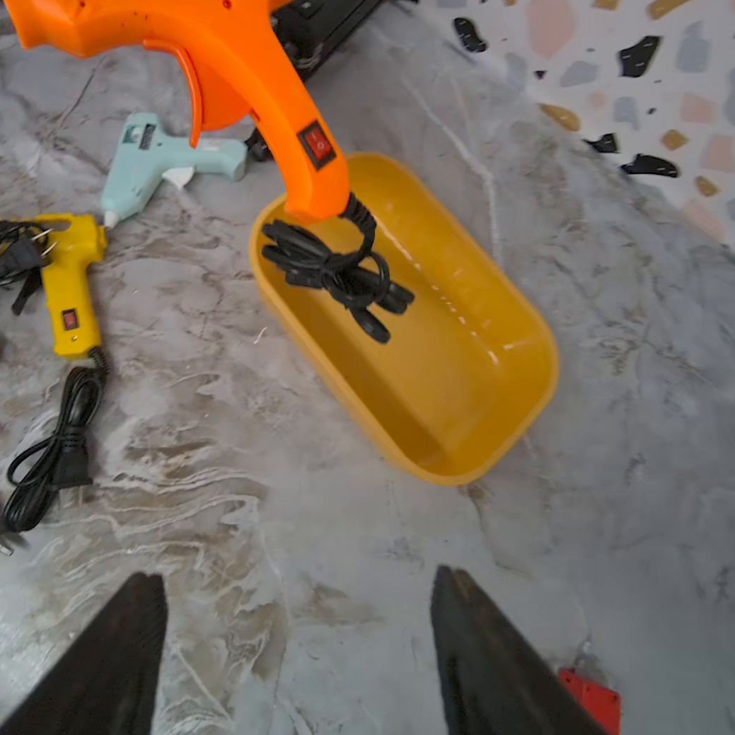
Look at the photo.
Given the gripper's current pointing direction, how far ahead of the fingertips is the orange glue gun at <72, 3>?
4.6 in
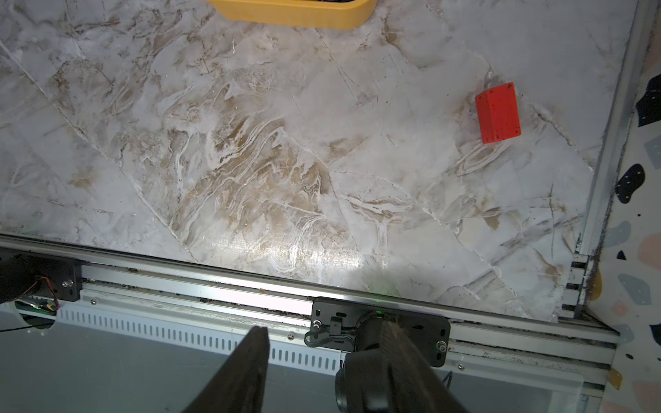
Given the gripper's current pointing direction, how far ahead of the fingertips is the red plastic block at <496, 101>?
9.0 in
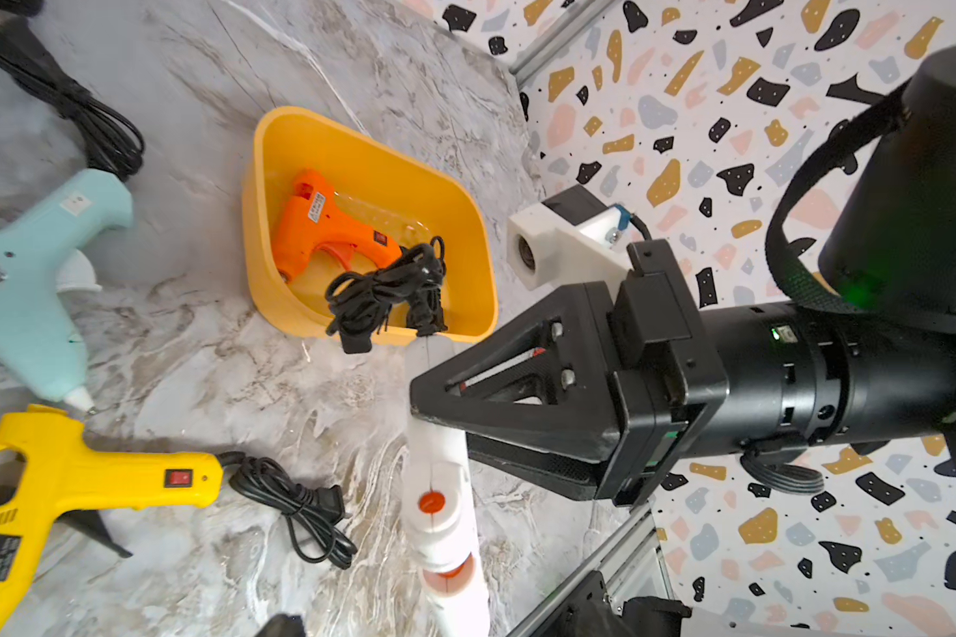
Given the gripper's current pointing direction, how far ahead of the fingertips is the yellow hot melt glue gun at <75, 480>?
4.9 in
